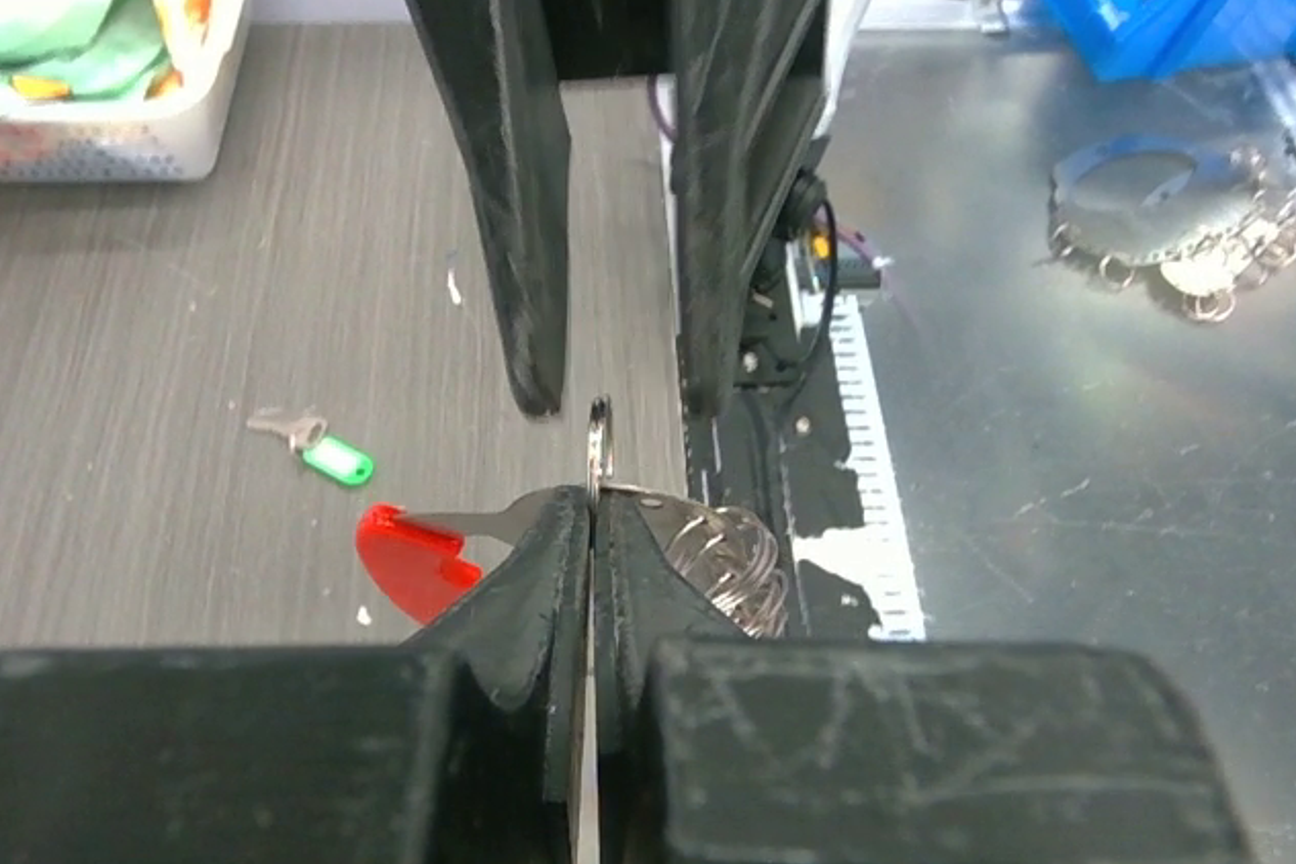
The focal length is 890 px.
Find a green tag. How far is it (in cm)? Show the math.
Position in the image: (332, 459)
Opposite edges: (310, 447), (369, 476)
Size in the image = √((369 - 310)² + (476 - 447)²) = 66 px
True size ≈ 4.1 cm
Distance from the camera = focal length × true size / size in the image = 890 × 4.1 / 66 = 55.3 cm
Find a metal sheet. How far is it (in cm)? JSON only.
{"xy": [1159, 490], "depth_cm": 54.7}
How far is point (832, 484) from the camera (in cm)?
54.6
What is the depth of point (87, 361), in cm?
58.4
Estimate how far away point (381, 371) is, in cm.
58.4
